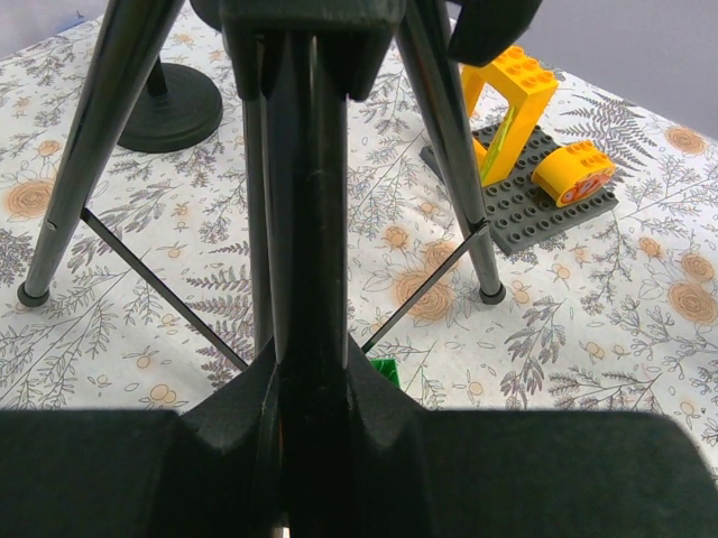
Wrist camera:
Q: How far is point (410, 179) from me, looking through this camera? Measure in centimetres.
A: The depth of point (410, 179) is 43.3 cm.
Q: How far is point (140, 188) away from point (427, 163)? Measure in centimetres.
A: The distance separating point (140, 188) and point (427, 163) is roughly 25.1 cm.
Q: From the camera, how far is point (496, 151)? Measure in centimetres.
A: The camera's distance to point (496, 151) comes out to 38.8 cm.
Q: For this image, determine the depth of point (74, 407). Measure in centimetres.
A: The estimated depth of point (74, 407) from the camera is 27.9 cm.
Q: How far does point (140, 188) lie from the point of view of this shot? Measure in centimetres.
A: The camera depth at point (140, 188) is 38.2 cm.
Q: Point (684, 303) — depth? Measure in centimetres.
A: Looking through the camera, point (684, 303) is about 39.9 cm away.
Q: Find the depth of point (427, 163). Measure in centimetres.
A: From the lens, point (427, 163) is about 44.6 cm away.
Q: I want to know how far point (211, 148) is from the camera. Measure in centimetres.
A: Measured from the camera, point (211, 148) is 42.0 cm away.
